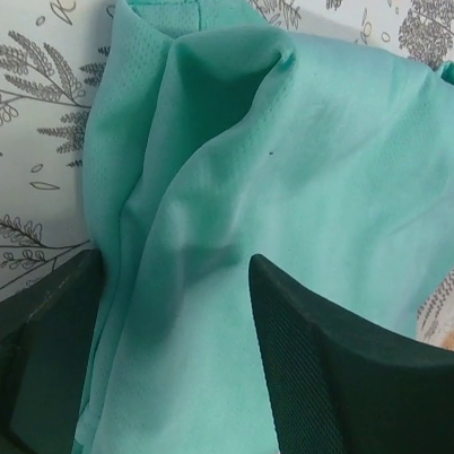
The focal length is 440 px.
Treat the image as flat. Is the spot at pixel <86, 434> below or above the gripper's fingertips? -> below
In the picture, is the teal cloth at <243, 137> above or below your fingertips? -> above
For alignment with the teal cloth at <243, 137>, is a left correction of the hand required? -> nope
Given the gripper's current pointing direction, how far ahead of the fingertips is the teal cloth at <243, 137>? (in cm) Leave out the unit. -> 0.8
